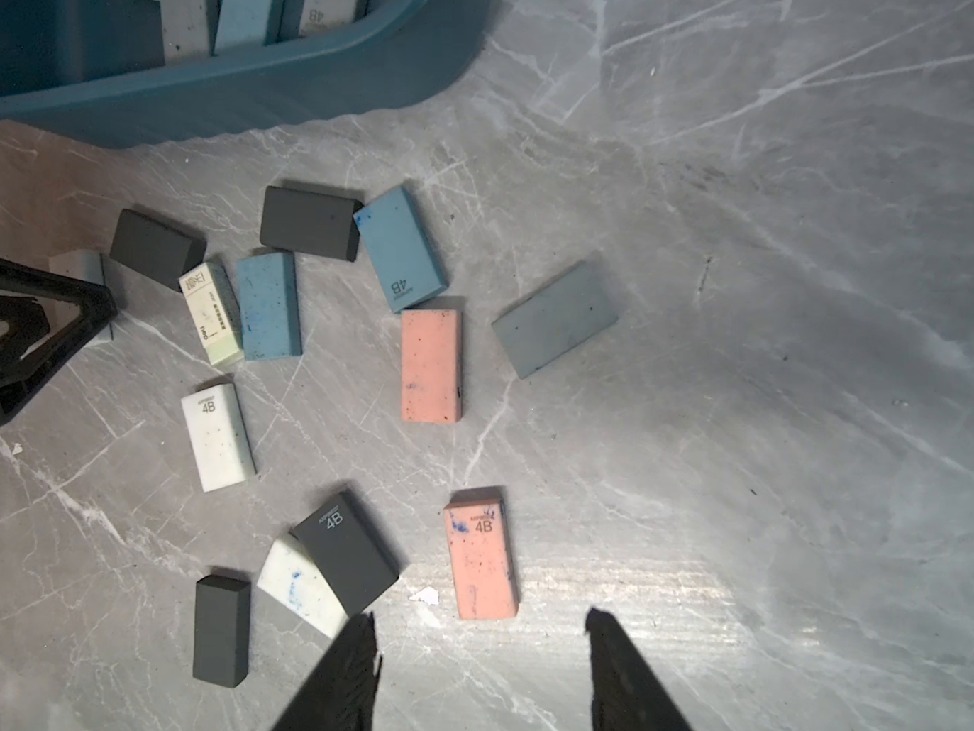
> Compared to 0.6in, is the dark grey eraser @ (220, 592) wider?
Yes.
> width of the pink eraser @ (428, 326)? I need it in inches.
1.0in.
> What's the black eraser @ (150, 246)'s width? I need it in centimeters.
2.5cm.
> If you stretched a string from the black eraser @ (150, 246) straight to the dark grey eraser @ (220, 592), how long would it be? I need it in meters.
0.159m.
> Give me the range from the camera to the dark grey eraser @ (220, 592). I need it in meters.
0.228m.
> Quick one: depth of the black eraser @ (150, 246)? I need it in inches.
9.1in.
